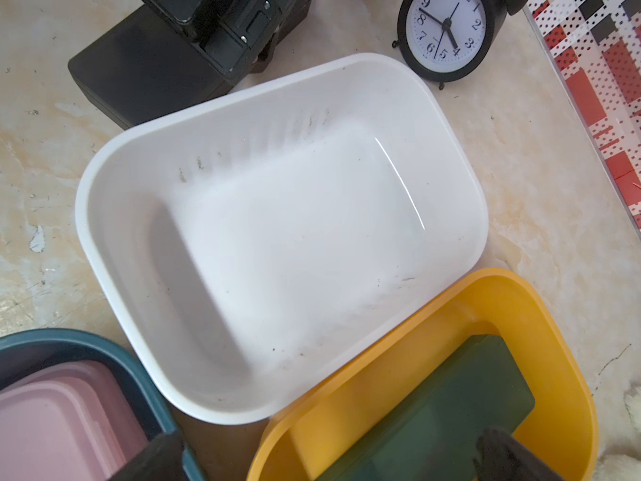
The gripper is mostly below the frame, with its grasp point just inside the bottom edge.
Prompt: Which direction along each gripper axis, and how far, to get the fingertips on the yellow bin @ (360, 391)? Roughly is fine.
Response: right 2cm, then down 10cm, then forward 12cm

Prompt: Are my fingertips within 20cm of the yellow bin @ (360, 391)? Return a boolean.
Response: true

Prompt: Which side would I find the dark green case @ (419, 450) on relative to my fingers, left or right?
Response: right

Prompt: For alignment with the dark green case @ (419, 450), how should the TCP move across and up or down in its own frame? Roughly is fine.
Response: right 7cm, then down 12cm

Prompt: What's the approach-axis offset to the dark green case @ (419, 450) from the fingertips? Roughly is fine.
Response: 9cm

